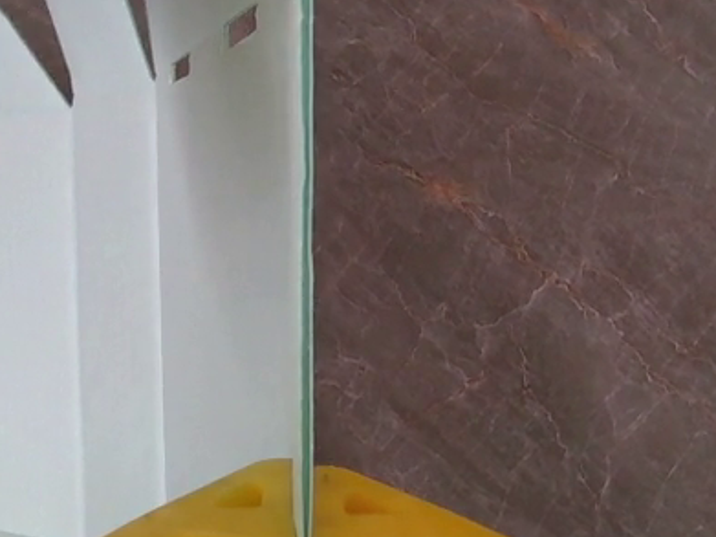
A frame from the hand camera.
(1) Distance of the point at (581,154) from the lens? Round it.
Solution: roughly 34 cm
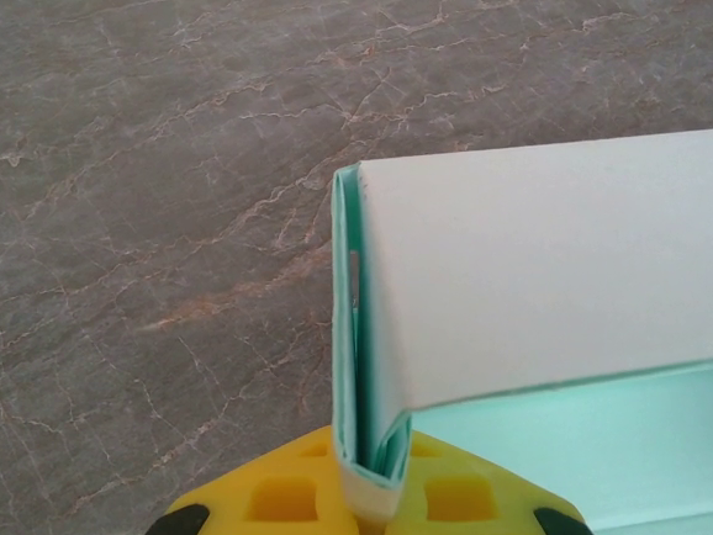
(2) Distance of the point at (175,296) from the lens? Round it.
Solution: roughly 21 cm
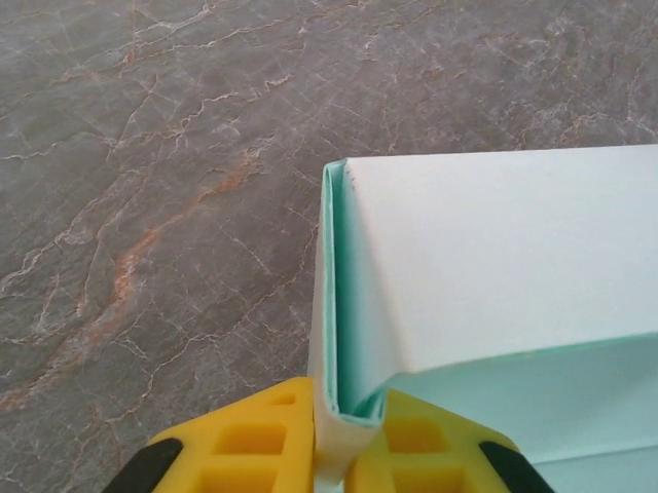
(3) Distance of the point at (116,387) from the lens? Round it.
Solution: roughly 14 cm
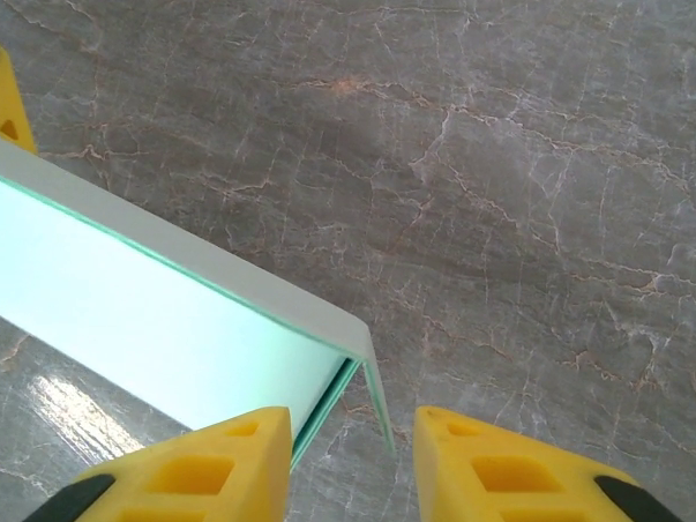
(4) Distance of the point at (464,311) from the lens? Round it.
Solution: roughly 23 cm
